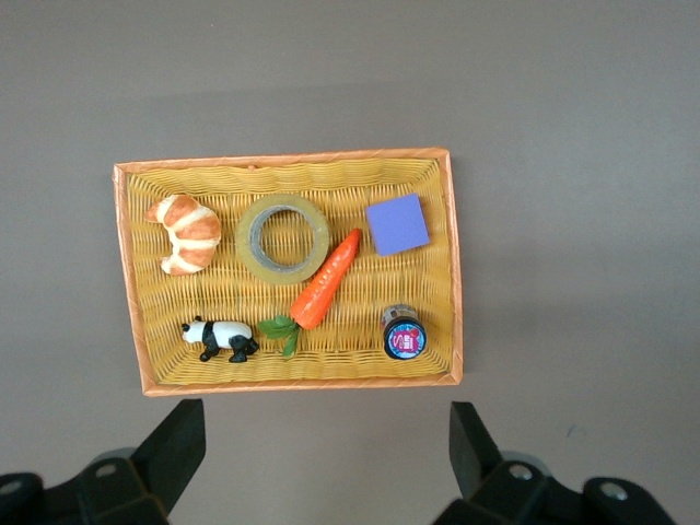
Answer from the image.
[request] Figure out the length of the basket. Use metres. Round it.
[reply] 0.40
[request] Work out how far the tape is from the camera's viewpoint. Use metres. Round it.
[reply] 0.51
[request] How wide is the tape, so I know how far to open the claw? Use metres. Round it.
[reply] 0.11
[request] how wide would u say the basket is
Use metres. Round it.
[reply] 0.28
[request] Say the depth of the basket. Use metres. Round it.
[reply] 0.56
